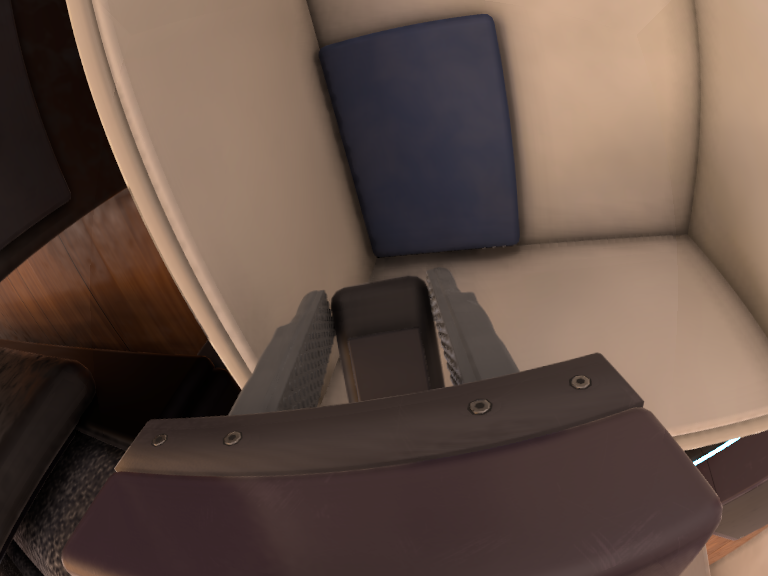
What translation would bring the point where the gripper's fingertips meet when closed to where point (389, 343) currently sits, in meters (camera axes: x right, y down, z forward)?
(0.005, 0.019, -0.013)

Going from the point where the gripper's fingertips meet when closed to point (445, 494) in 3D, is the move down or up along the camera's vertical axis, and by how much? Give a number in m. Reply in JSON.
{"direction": "down", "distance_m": 0.023}

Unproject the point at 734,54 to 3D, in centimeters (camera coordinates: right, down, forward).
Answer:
(29.4, -19.6, 16.8)

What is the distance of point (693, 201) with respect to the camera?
30.6cm

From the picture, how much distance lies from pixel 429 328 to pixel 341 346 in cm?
4.4

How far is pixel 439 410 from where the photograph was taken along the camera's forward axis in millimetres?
68

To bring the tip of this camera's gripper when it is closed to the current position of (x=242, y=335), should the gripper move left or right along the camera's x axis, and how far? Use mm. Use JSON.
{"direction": "left", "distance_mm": 74}

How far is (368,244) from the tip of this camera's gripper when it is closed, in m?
0.231

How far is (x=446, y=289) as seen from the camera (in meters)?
0.150

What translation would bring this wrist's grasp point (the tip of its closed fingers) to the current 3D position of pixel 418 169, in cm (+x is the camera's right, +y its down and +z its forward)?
(3.5, -11.9, 15.4)

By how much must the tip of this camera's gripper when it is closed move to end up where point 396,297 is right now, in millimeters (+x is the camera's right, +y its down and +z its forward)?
(8, -2, -9)

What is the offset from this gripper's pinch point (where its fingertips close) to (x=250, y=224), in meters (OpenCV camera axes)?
(-0.075, -0.043, 0.019)

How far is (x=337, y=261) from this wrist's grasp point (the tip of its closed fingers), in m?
0.147

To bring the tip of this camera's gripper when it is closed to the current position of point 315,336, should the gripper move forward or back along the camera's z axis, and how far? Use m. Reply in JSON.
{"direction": "back", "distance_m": 0.038}

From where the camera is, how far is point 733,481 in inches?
11.20

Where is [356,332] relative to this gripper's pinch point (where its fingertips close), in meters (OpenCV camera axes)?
(-0.011, 0.014, -0.008)

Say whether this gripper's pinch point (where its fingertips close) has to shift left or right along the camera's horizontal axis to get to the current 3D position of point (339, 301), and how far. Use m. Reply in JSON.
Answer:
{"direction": "left", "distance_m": 0.019}

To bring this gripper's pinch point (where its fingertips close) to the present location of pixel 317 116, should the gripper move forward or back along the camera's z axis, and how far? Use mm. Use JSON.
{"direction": "forward", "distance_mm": 112}

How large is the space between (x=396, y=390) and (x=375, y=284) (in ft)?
0.170

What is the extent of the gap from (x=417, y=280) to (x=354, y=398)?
6.5 cm
